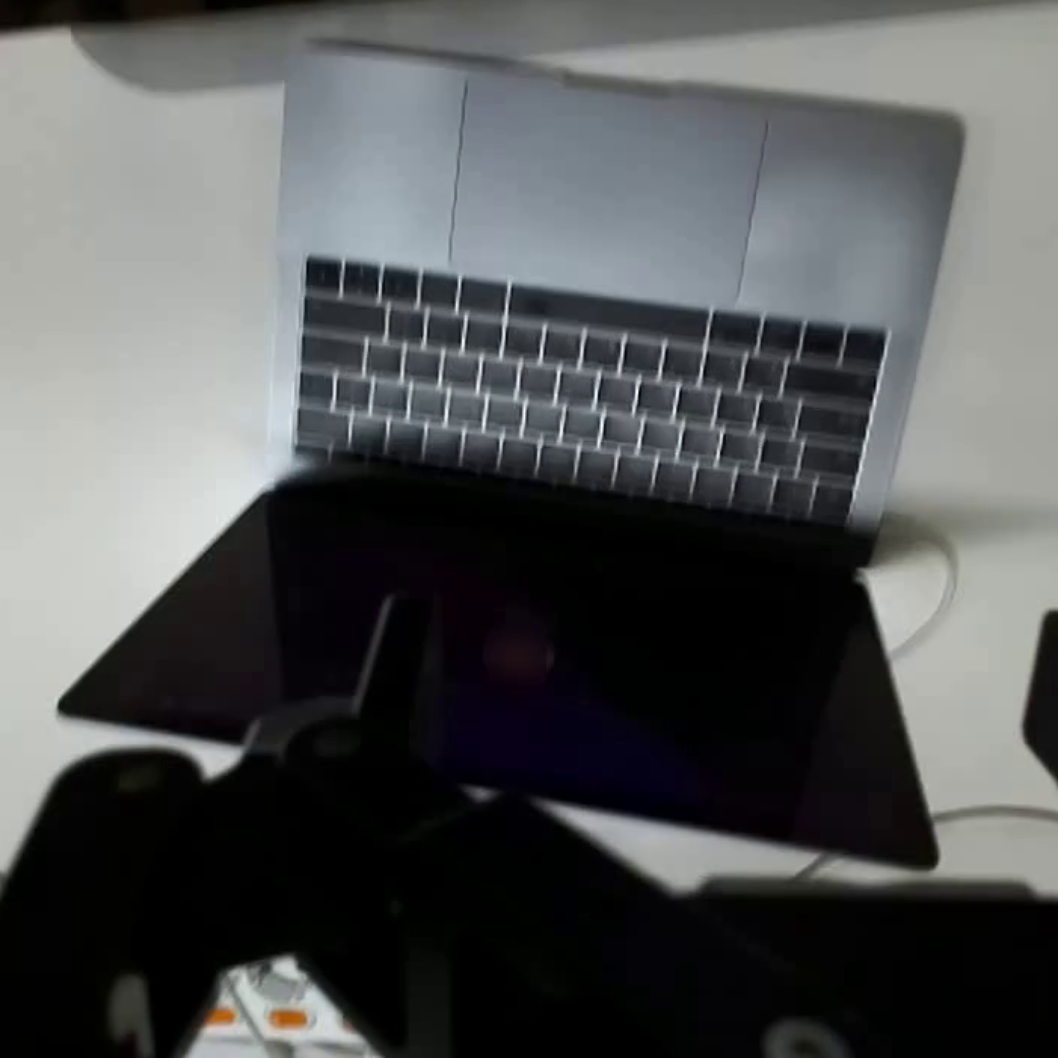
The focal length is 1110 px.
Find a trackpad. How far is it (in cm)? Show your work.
Pixel: (607, 177)
Endpoints: (459, 167), (750, 210)
Size in pixels = √((750 - 459)² + (210 - 167)²) = 294 px
Actual size ≈ 13.4 cm
Depth = focal length · actual size / size in pixels = 1110 · 13.4 / 294 = 50.6 cm
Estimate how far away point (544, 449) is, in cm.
53.8
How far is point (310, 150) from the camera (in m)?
0.516
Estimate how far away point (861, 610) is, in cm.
50.7
